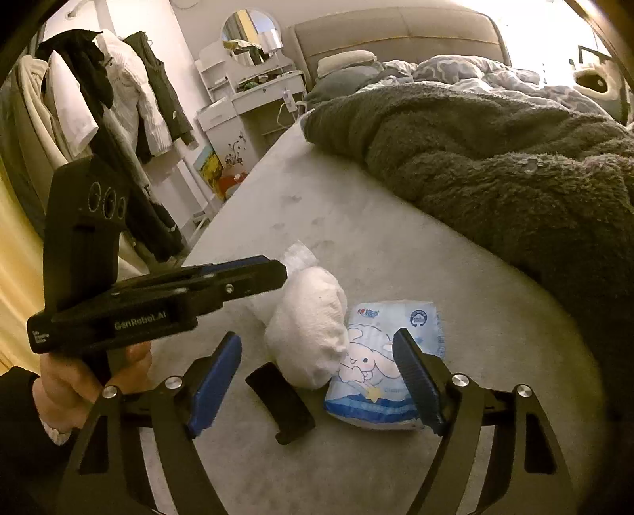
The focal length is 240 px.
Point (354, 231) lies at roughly 22.6 cm from the camera.
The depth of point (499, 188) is 13.1 cm.
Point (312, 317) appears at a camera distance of 10.5 cm.
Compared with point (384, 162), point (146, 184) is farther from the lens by 45.9 cm.
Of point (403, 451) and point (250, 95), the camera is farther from point (250, 95).
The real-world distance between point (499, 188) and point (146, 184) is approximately 98.6 cm.
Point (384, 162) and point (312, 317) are 20.9 cm apart.
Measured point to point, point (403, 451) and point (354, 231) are 18.5 cm apart.
